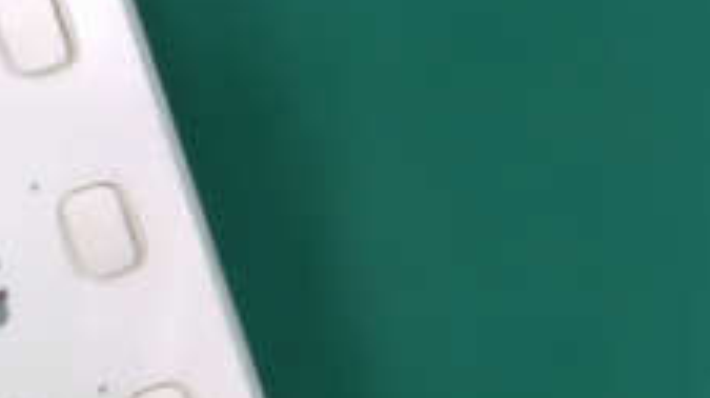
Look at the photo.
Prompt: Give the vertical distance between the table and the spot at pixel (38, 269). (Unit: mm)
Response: 30mm

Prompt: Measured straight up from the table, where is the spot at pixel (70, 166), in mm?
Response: 30mm

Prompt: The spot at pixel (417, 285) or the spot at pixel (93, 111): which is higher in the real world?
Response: the spot at pixel (93, 111)

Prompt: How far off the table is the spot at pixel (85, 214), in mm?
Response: 30mm

